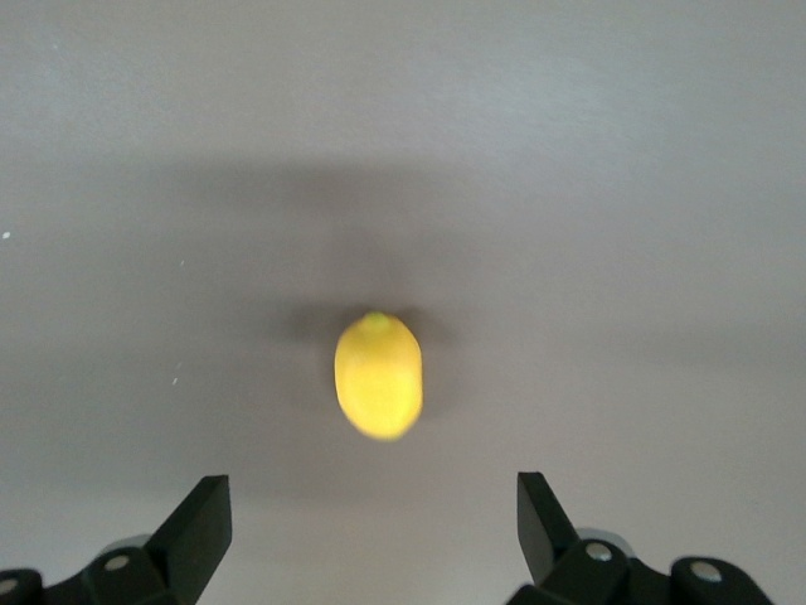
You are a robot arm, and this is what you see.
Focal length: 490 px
Width-wise, the lemon comes in at 2 in.
Judging from the image, the lemon is about 4 in long.
In camera coordinates, the lemon has a depth of 13 in.
